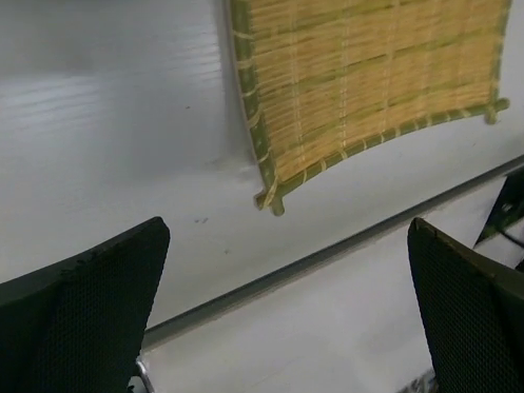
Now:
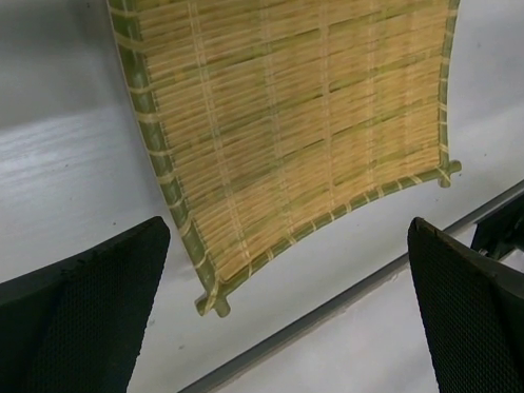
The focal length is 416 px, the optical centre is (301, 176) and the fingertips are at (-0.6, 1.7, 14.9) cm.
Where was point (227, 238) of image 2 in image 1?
[288, 139]
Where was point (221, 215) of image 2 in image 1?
[287, 115]
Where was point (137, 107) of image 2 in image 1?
out of view
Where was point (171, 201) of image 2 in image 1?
[245, 89]
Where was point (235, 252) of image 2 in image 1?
[293, 155]
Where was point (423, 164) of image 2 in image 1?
[472, 98]
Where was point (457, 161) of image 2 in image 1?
[505, 99]
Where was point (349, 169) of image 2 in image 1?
[404, 91]
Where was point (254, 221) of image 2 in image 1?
[313, 128]
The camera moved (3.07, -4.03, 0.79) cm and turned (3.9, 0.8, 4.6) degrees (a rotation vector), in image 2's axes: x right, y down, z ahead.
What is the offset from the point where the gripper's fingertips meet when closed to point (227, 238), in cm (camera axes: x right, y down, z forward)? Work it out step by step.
Same point in image 1: (288, 139)
Lens distortion: small
Corrected for the turn = (288, 139) rotated by (-3.9, -0.8, -4.6) degrees = (280, 169)
Parallax in y = 169 − 238 = -69 px
Pixels from centre = 169 − 176 = -7 px
Depth = (focal length × move down − pixels from centre × move ahead) ÷ parallax = (416 × (-4.03) − (-7) × 0.79) ÷ (-69) = (-1676.48 − (-5.53)) ÷ (-69) = -1670.95 ÷ (-69) = 24.2 cm
Right of the camera = (x − centre x) × depth ÷ focal length = (227 − 301) × 24.2 ÷ 416 = -4.3 cm
Down from the camera = (y − centre y) × depth ÷ focal length = (238 − 176) × 24.2 ÷ 416 = 3.6 cm
From the fingertips = (right, down, depth) − fingertips = (-4.3, 3.6, 24.2) − (-0.6, 1.7, 14.9) = (-3.7, 1.9, 9.3) cm
Is that point where the fingertips would close? no
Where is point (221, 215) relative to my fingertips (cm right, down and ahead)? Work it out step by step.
Same point in image 1: (287, 115)
Lens distortion: small
Corrected for the turn = (287, 115) rotated by (-3.9, -0.8, -4.6) degrees = (278, 145)
Parallax in y = 145 − 215 = -70 px
Pixels from centre = 145 − 176 = -31 px
Depth = (focal length × move down − pixels from centre × move ahead) ÷ parallax = (416 × (-4.03) − (-31) × 0.79) ÷ (-70) = (-1676.48 − (-24.49)) ÷ (-70) = -1651.99 ÷ (-70) = 23.6 cm
Right of the camera = (x − centre x) × depth ÷ focal length = (221 − 301) × 23.6 ÷ 416 = -4.5 cm
Down from the camera = (y − centre y) × depth ÷ focal length = (215 − 176) × 23.6 ÷ 416 = 2.2 cm
From the fingertips = (right, down, depth) − fingertips = (-4.5, 2.2, 23.6) − (-0.6, 1.7, 14.9) = (-3.9, 0.5, 8.7) cm
Is that point where the fingertips would close? no
